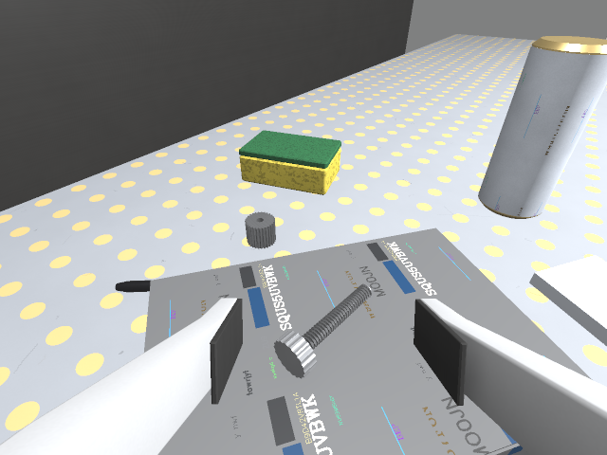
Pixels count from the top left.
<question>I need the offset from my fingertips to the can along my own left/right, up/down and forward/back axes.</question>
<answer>16.3 cm to the right; 10.3 cm up; 11.5 cm forward</answer>
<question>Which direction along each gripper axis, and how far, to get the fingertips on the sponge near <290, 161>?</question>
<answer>2.3 cm to the left; 8.2 cm up; 18.0 cm forward</answer>
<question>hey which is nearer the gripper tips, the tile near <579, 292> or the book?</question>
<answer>the book</answer>
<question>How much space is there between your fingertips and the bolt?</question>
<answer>~1.6 cm</answer>
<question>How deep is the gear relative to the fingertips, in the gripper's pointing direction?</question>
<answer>~10.8 cm</answer>
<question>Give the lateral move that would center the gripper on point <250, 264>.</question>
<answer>4.3 cm to the left</answer>
